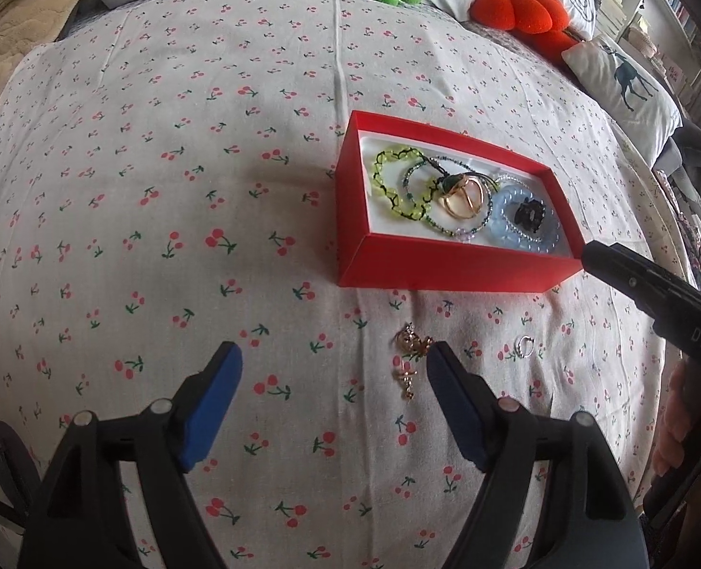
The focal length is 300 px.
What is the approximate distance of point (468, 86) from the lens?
0.946 ft

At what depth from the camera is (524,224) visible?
181 millimetres

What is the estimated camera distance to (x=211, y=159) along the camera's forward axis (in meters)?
0.17

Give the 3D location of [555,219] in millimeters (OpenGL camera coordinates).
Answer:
(159, 48, -183)

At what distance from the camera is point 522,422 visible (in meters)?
0.07

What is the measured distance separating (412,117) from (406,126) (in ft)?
0.29

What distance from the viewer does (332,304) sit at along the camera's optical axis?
0.16 metres

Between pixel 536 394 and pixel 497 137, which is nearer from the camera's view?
pixel 536 394

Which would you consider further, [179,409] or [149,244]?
[149,244]

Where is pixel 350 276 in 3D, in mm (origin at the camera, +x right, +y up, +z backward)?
(0, 4, -158)

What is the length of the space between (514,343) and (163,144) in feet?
0.97

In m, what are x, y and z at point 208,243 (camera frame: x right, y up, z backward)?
(-0.080, 0.023, -0.151)

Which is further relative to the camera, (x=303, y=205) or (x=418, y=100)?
(x=418, y=100)

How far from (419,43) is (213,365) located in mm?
406

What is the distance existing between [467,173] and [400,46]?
0.796 feet

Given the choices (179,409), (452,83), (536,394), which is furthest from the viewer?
(452,83)

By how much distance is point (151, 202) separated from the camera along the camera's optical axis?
0.496 feet

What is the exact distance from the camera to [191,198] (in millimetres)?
158

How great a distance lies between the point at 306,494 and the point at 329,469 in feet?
0.06

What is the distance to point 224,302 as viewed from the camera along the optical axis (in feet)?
0.48

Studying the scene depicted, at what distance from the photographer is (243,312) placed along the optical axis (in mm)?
146

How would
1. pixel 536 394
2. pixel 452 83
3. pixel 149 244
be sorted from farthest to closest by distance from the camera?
pixel 452 83 > pixel 536 394 > pixel 149 244

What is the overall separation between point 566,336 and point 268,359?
23.0 centimetres
